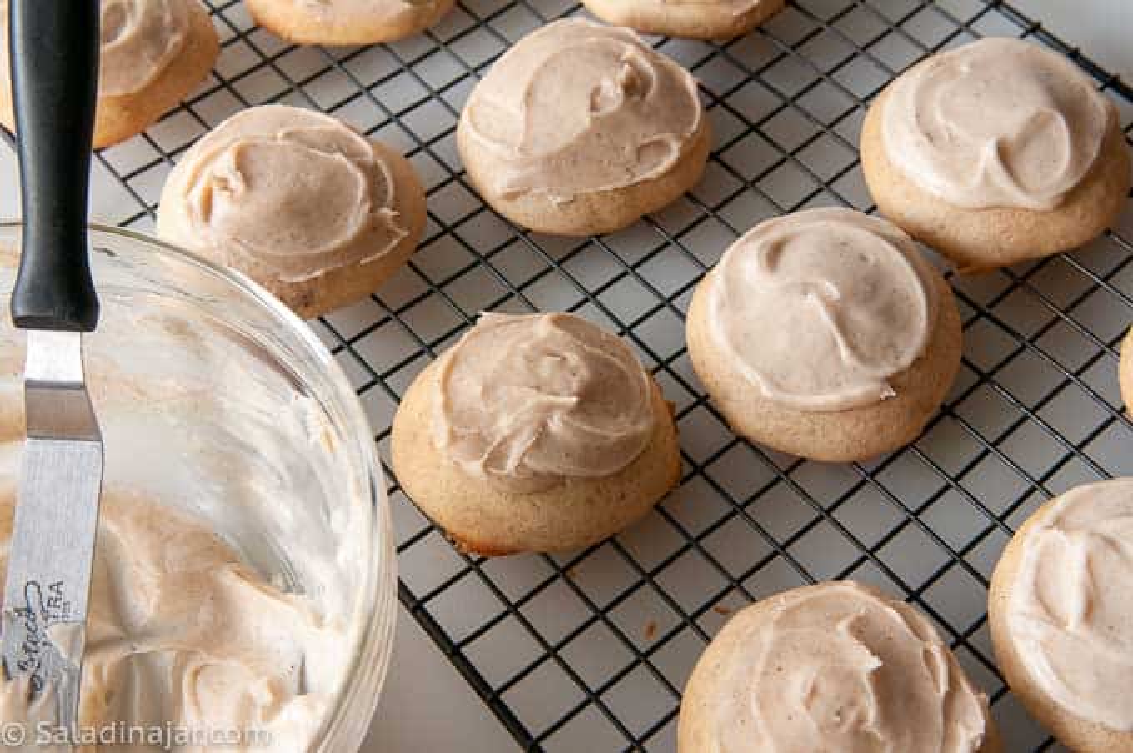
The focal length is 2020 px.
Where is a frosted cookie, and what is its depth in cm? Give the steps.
Location: (535, 437)
Edge pixels: (392, 443), (675, 430)
Size in pixels = sqrt((675 - 392)^2 + (443 - 430)^2) = 283 px
Real size ≈ 6.4 cm
Distance from the camera = focal length * real size / size in pixels = 2020 * 6.4 / 283 = 45.7 cm
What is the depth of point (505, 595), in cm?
46.1
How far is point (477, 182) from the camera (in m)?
0.52
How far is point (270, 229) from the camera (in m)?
0.49
